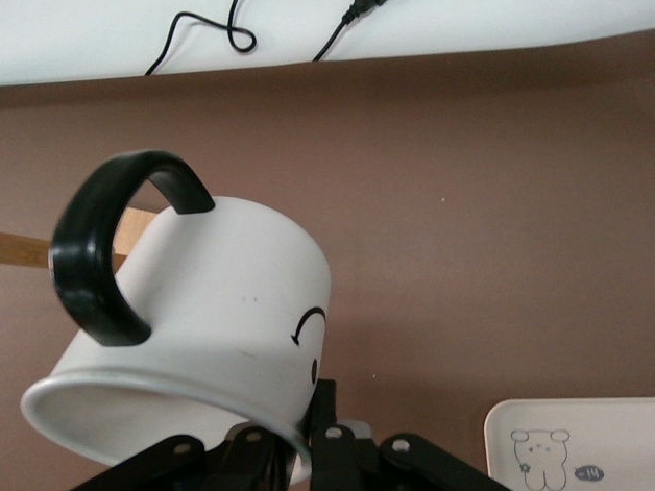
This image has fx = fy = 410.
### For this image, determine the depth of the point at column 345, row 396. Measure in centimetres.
Its depth is about 47.7 centimetres.

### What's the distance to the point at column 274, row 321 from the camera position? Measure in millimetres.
126 millimetres, roughly.

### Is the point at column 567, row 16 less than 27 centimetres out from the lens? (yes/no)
No.

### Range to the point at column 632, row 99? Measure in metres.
0.466 metres from the camera.

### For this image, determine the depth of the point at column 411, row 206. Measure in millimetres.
I'd estimate 498 millimetres.

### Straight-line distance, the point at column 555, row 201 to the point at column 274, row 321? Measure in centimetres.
roughly 44.7 centimetres

